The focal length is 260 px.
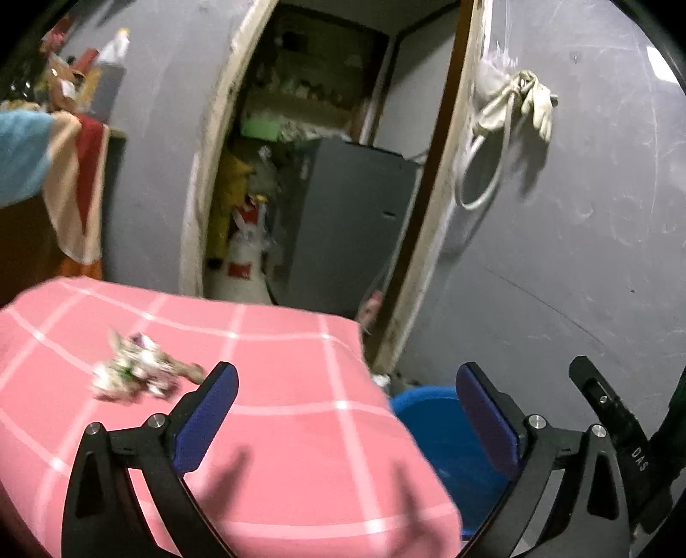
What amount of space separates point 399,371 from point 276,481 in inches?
38.90

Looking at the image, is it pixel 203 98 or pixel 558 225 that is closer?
pixel 203 98

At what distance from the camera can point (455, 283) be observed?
0.86 meters

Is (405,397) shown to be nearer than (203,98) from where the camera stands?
Yes

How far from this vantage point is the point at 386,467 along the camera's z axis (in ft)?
0.49

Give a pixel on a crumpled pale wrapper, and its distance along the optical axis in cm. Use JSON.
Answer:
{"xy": [137, 371], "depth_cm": 14.7}

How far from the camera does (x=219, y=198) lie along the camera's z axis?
4.355ft

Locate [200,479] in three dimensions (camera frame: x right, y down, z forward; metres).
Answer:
(-0.088, 0.117, 0.111)

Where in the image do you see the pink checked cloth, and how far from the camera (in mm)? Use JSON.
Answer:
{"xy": [279, 356], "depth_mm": 249}

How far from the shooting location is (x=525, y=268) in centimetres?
60.5

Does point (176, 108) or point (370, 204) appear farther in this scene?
point (370, 204)

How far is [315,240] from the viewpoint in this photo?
1.06 m

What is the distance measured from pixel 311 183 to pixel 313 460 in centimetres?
95.8

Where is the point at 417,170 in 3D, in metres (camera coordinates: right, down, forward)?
(0.345, -0.559, 1.113)

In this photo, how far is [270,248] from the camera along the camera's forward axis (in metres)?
1.47

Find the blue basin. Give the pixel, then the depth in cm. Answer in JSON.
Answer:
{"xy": [433, 429], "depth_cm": 40.0}

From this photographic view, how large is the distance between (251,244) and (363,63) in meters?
1.62

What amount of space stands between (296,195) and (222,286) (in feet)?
2.24

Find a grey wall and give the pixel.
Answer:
(579, 258)

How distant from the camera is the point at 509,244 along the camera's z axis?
65.9cm

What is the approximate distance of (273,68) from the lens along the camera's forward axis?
4.269 ft
